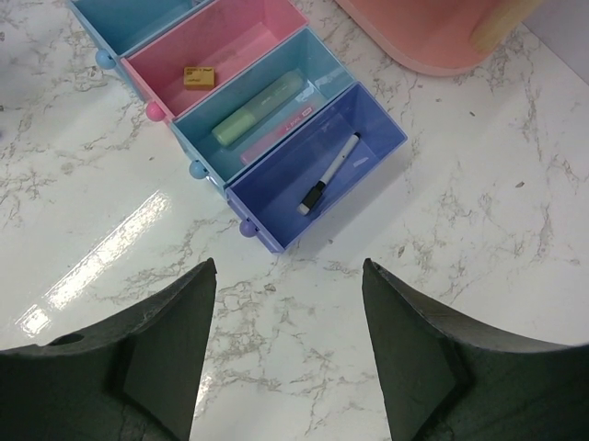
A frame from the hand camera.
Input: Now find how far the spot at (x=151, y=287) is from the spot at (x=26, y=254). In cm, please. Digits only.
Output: 12.8
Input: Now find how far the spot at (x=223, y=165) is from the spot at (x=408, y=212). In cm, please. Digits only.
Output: 21.4
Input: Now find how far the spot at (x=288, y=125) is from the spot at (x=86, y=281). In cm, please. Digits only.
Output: 26.2
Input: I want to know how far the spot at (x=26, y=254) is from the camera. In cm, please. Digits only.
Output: 35.7
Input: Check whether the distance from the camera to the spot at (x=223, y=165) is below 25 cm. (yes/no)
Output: no
